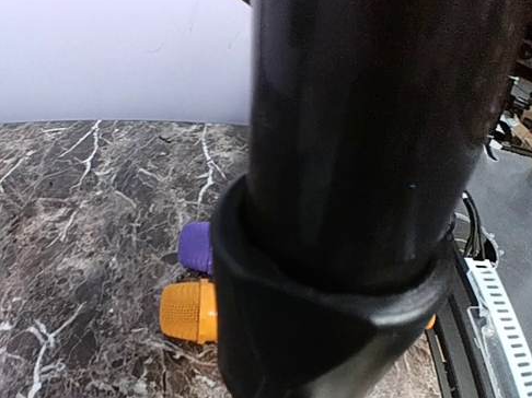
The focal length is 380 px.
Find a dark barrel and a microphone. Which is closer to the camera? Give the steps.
Dark barrel: at (381, 82), depth ≈ 4.0 cm
Microphone: at (188, 304), depth ≈ 26.6 cm
Depths: 4.0 < 26.6
Closer: dark barrel
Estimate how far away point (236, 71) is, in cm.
57.4
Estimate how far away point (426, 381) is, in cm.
26.7
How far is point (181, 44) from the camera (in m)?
0.55
